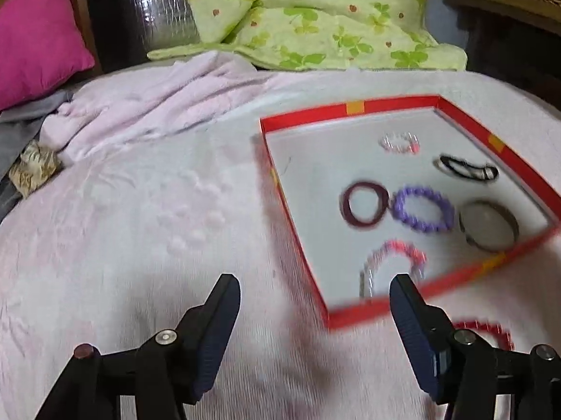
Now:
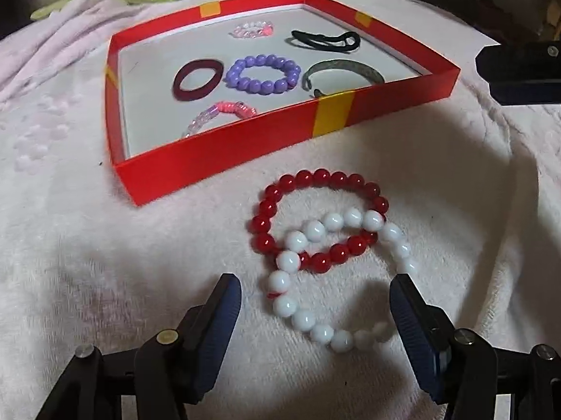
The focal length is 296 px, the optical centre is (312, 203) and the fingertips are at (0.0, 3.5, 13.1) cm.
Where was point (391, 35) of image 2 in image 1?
[522, 169]
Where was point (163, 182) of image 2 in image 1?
[356, 321]
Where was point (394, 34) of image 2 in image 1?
[525, 168]
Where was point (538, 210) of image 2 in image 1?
out of view
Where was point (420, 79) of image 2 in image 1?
[549, 229]
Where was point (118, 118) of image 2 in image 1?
[296, 238]
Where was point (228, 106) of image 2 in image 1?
[401, 246]
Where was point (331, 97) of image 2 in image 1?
[491, 259]
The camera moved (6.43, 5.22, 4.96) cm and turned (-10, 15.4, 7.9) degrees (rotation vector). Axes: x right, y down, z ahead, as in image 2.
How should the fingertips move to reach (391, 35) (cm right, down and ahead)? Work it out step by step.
In image 1: (522, 169)
Lens distortion: too large to triangulate
Depth ≈ 26.0 cm
Right of the camera ≈ 8.1 cm
Down from the camera ≈ -17.2 cm
From the fingertips = (right, down, depth) − fingertips = (8.1, -17.2, 26.0) − (0.0, 3.5, 13.1) = (8.1, -20.7, 12.9) cm
Between the fingers? no
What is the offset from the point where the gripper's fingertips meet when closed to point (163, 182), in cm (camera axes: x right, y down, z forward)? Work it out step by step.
In image 1: (356, 321)
Lens distortion: too large to triangulate
Depth ≈ 13.9 cm
Right of the camera ≈ -7.7 cm
Down from the camera ≈ -1.1 cm
From the fingertips = (right, down, depth) − fingertips = (-7.7, -1.1, 13.9) − (0.0, 3.5, 13.1) = (-7.7, -4.6, 0.8) cm
Between the fingers? no
